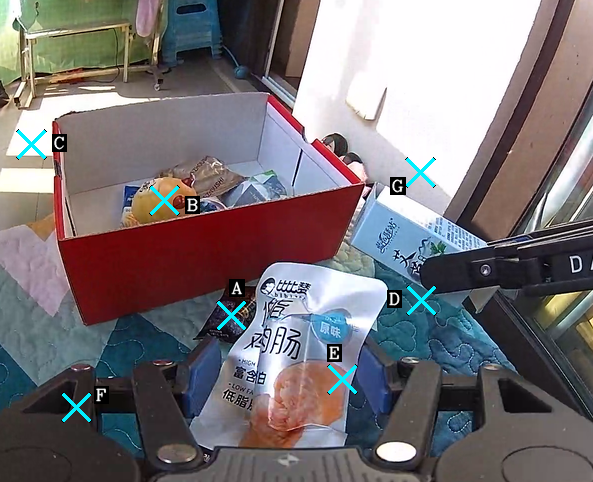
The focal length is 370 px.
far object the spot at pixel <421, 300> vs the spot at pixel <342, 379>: spot at pixel <421, 300>
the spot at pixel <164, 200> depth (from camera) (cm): 33
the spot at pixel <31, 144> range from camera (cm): 112
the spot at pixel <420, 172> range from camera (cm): 85
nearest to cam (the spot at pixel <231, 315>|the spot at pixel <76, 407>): spot at pixel <76, 407>
